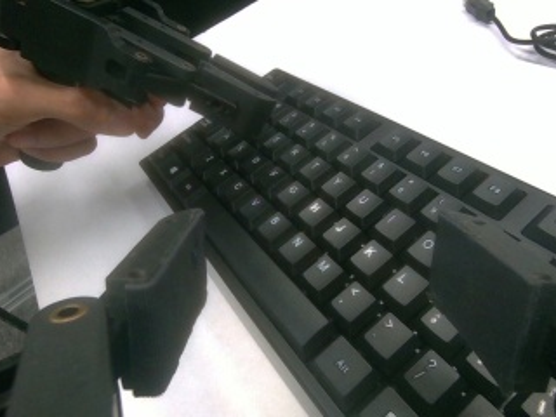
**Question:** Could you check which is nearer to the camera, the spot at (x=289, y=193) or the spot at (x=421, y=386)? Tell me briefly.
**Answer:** The closer one is the spot at (x=421, y=386).

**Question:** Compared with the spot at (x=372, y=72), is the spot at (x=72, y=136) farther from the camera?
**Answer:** No.

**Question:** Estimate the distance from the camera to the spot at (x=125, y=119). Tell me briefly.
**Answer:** The camera is 206 mm from the spot at (x=125, y=119).

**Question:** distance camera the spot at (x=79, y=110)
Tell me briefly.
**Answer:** I'd say 191 mm.

